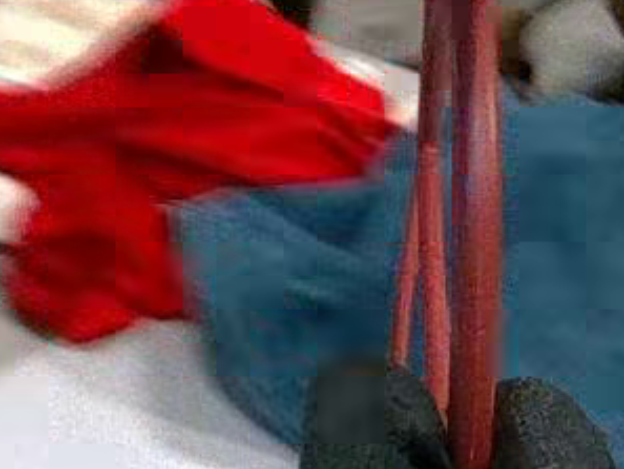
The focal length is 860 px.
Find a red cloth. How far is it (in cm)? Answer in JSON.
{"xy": [213, 95], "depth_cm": 39.8}
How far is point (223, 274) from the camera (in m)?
0.309
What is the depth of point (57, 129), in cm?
38.1
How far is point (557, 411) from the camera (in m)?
0.079
